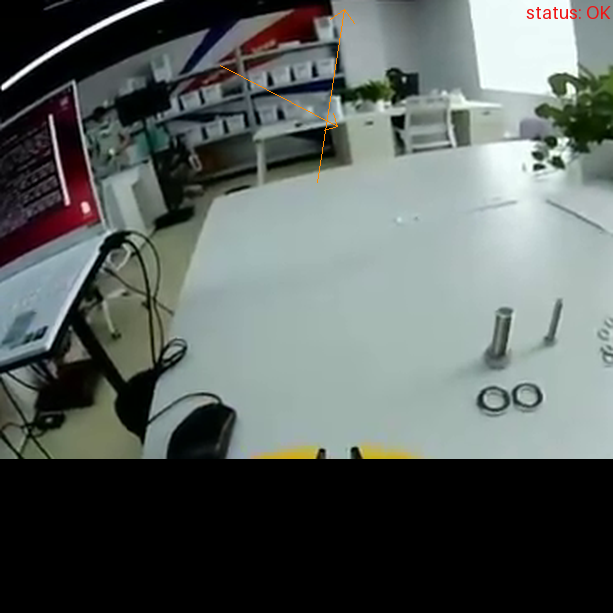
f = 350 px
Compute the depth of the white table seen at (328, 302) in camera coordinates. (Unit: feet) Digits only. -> 1.7
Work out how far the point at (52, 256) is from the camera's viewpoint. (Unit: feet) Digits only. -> 1.5
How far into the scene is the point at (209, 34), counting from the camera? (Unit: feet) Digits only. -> 16.1
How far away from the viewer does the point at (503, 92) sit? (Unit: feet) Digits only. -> 12.3
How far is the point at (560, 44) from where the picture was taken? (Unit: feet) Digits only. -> 8.5
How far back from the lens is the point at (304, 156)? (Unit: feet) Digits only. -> 17.2
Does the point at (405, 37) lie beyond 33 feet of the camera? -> No
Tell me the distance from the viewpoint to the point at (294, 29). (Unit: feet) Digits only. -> 16.7
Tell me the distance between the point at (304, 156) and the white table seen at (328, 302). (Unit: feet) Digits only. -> 16.1
